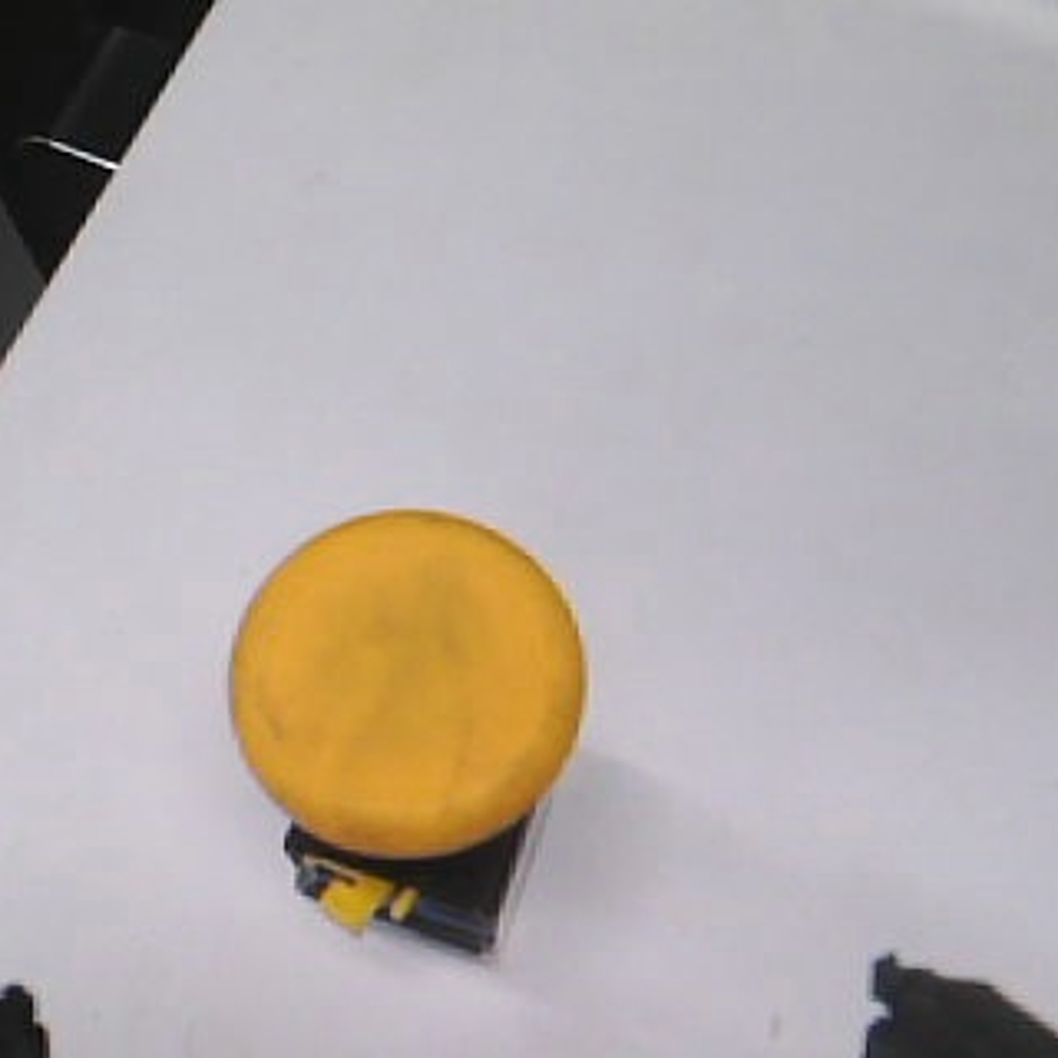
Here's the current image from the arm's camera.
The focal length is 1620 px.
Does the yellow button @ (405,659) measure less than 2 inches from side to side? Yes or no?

yes

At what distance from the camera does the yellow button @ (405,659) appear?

about 0.171 meters

